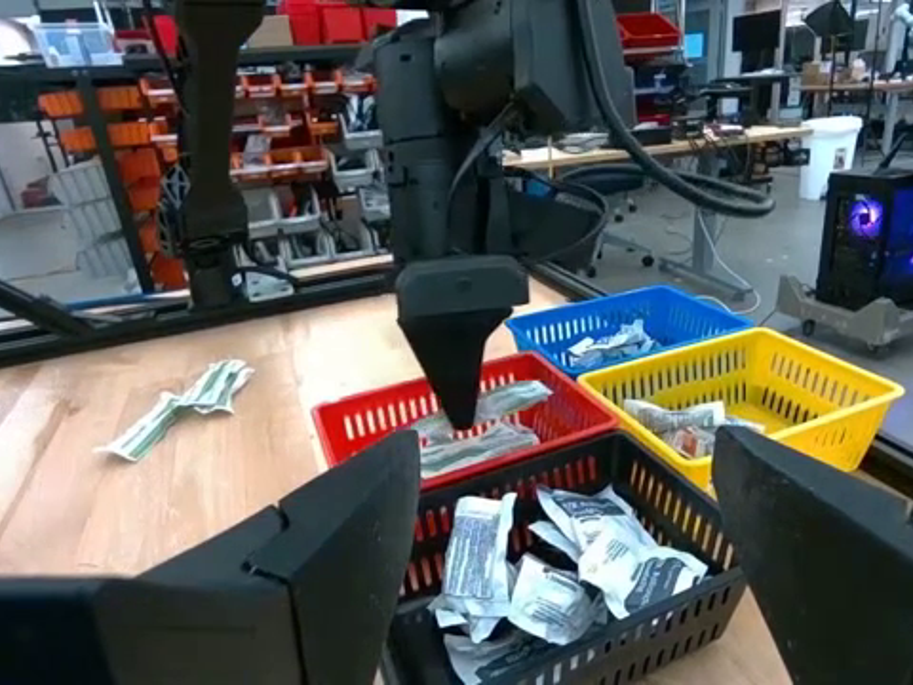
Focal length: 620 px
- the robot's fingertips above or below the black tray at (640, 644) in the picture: Above
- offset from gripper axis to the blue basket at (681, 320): Right 13.3 centimetres and down 10.0 centimetres
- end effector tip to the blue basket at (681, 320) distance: 41.8 centimetres
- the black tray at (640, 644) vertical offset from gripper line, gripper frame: Down 13.7 centimetres
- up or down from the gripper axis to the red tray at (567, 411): Down
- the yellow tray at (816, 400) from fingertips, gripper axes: Right 18.6 centimetres, down 11.2 centimetres and forward 25.7 centimetres
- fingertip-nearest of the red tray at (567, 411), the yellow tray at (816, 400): The red tray
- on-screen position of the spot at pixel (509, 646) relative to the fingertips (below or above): Below
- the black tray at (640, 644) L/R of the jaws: Right
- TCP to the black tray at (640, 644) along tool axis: 8.9 centimetres
